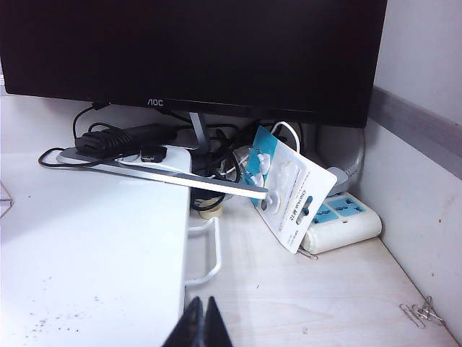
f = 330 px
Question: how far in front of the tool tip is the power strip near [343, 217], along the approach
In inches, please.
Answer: 9.7 inches

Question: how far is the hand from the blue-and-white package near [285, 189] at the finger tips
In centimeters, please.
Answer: 31.6 centimeters

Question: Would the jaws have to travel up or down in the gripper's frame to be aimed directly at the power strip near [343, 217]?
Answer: down

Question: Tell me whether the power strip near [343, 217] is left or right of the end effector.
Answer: right

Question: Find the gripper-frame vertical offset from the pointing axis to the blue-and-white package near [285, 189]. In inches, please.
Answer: 5.8 inches down

